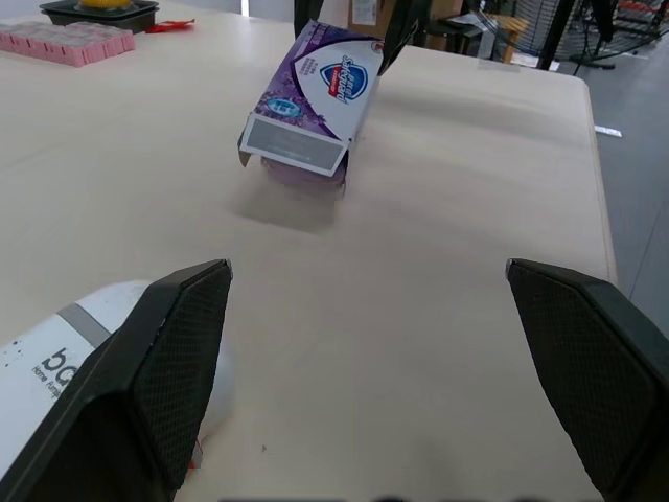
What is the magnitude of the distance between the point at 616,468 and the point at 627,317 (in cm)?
2.4

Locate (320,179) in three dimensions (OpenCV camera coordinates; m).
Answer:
(-0.010, -0.047, 0.277)

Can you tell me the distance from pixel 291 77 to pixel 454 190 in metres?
0.13

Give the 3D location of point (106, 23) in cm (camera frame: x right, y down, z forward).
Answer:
(-30.1, -29.6, 53.2)

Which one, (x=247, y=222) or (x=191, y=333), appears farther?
(x=247, y=222)

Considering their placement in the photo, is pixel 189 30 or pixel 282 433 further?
pixel 189 30

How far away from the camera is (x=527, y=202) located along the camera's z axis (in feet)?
0.92

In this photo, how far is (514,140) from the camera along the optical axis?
36.3cm

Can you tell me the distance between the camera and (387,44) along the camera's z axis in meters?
0.27

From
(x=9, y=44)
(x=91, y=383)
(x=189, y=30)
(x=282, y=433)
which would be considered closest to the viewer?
(x=91, y=383)

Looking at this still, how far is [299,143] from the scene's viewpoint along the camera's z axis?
8.93 inches

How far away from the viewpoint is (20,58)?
453mm

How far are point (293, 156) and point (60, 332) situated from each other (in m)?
0.14

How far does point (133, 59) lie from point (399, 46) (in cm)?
35.8

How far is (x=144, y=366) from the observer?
0.06 meters

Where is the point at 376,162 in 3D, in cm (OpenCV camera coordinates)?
(3.1, -6.4, 30.4)

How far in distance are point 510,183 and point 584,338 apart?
0.25m

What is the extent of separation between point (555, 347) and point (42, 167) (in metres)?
0.31

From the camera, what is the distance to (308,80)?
24.6 centimetres

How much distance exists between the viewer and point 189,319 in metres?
0.07

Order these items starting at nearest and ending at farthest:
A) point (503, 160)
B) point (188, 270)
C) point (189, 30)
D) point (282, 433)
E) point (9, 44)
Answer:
point (188, 270) < point (282, 433) < point (503, 160) < point (9, 44) < point (189, 30)

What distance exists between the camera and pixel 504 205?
273 mm

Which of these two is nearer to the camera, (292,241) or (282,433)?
(282,433)
